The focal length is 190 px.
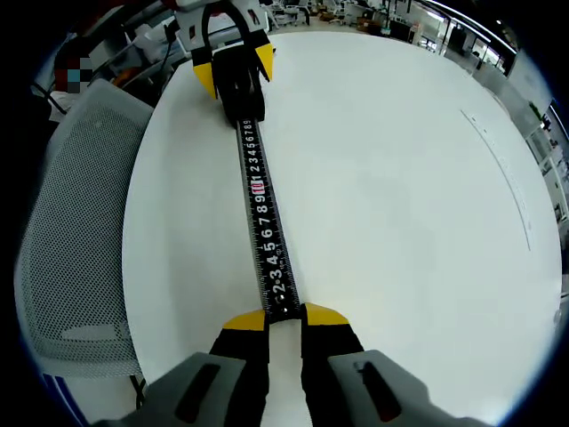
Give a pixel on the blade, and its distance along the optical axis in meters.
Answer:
(264, 223), 0.139 meters

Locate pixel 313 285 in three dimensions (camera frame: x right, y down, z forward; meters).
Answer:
(0.019, 0.047, 0.131)

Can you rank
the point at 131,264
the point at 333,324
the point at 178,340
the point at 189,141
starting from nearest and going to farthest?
the point at 333,324 < the point at 178,340 < the point at 131,264 < the point at 189,141

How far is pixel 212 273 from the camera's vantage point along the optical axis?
0.457 feet

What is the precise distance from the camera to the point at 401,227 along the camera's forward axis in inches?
5.48

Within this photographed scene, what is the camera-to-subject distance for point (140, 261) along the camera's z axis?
0.484 ft

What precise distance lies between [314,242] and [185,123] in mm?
234

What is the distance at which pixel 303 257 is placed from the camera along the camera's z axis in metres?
0.138

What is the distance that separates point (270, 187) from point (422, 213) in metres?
0.140

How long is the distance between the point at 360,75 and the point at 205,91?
25.8 cm

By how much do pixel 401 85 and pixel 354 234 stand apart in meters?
0.289

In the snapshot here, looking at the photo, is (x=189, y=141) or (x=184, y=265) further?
(x=189, y=141)

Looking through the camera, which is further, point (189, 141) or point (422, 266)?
point (189, 141)

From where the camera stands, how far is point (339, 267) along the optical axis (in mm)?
134

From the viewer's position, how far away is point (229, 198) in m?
0.161

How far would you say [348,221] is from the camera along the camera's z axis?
0.145m

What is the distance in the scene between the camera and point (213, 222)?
0.154m

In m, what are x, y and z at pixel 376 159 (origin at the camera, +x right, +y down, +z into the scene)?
(0.087, -0.059, 0.163)

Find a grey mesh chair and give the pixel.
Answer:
(72,231)
